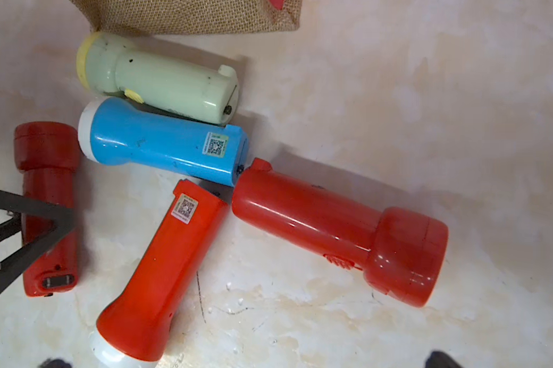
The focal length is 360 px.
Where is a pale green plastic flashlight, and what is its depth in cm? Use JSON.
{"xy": [159, 80], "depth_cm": 25.5}
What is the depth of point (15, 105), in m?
0.34
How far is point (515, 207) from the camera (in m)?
0.21
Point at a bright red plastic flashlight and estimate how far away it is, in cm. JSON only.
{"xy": [336, 227], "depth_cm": 20.2}
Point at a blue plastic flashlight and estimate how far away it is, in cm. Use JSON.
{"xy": [159, 144], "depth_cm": 24.6}
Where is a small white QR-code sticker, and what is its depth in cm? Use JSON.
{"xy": [187, 208], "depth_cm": 23.6}
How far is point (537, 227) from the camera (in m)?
0.20
